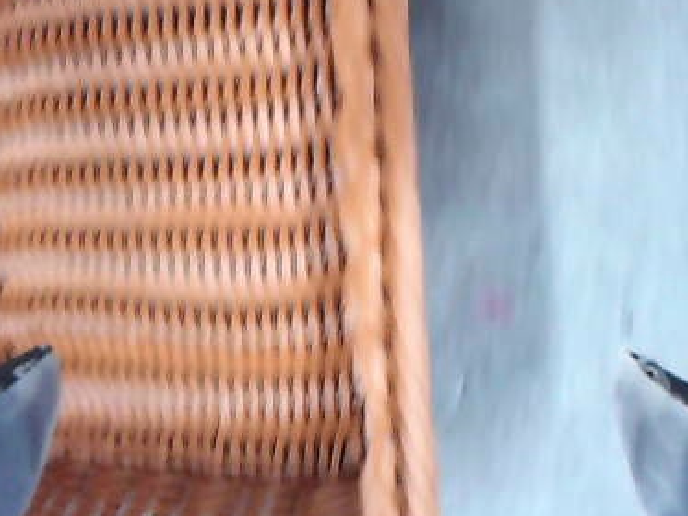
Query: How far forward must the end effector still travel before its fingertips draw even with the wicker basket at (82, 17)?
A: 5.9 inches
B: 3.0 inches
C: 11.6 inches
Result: A: 5.9 inches
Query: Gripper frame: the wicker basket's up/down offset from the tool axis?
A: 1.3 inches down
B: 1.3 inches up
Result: B: 1.3 inches up
